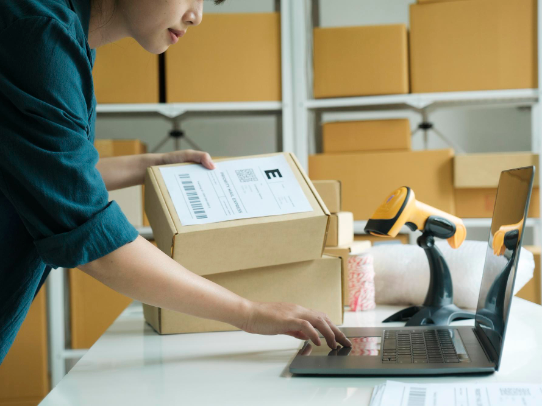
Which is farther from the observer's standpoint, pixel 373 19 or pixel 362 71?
pixel 373 19

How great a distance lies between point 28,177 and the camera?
504mm

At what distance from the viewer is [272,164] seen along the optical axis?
93cm

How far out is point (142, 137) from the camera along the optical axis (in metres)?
2.45

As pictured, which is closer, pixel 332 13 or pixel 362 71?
pixel 362 71

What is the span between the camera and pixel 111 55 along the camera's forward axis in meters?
1.89

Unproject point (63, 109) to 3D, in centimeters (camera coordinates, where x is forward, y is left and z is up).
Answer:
(52, 21, 10)

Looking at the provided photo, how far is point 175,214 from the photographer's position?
32.1 inches

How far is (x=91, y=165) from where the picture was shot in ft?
1.78

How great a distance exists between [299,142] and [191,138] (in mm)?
675

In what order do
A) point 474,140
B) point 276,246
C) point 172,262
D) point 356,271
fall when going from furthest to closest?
point 474,140 → point 356,271 → point 276,246 → point 172,262

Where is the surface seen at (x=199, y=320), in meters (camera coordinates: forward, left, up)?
(0.89, 0.12, -0.20)

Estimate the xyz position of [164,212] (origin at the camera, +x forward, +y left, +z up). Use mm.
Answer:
(817, 169, -15)

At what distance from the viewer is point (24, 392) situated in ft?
5.92

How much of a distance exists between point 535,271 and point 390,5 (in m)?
1.37

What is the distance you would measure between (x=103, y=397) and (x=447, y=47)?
1.67m

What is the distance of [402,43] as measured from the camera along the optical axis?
6.04ft

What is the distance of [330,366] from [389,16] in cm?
215

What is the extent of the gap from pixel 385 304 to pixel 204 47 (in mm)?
1219

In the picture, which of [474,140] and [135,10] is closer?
[135,10]

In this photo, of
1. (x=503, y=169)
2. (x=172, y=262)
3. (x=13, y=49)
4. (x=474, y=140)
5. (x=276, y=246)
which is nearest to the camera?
(x=13, y=49)

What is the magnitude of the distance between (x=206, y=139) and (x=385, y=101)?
921 millimetres

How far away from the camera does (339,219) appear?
3.55ft
